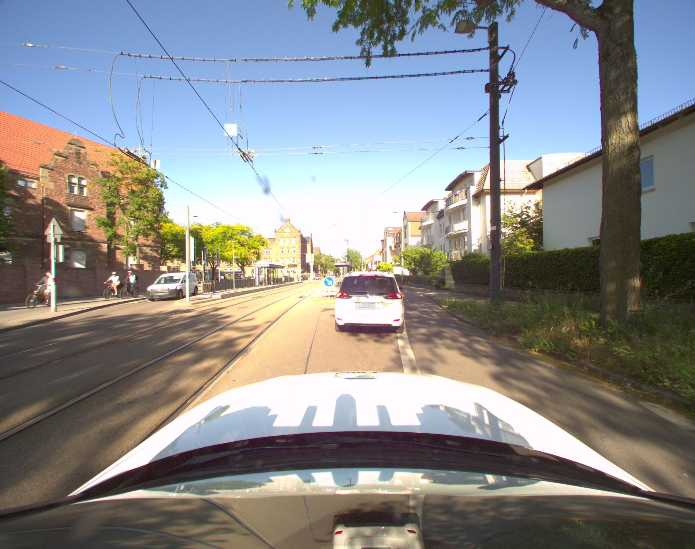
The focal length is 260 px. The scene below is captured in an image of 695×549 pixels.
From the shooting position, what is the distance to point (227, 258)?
50793 millimetres

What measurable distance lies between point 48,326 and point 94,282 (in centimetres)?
1496

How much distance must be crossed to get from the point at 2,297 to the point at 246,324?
1645 cm

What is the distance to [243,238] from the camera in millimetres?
54057

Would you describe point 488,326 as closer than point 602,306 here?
No

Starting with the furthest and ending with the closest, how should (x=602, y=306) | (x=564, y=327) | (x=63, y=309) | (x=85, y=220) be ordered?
(x=85, y=220), (x=63, y=309), (x=564, y=327), (x=602, y=306)

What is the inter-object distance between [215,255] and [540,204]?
5338 cm

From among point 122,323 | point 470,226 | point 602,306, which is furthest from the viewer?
point 470,226

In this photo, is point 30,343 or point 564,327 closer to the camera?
point 564,327

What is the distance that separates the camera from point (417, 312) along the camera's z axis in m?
10.6

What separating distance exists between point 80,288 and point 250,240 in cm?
4120

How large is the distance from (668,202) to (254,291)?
26253 millimetres

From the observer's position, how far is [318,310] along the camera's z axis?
11.2 m

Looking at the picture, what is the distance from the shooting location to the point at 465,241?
26.5 meters

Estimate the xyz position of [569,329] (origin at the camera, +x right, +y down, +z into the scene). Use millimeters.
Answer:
(3965, 1025, 4741)

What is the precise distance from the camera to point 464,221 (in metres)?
25.7

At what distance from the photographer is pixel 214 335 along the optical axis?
267 inches

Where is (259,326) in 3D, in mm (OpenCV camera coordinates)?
(-2850, 1608, 7980)

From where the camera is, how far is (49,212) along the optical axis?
2864cm

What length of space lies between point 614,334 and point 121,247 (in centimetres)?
4652

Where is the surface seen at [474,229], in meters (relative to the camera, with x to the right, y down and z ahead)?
(11.63, -4.04, 24.64)

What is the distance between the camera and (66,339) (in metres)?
6.84
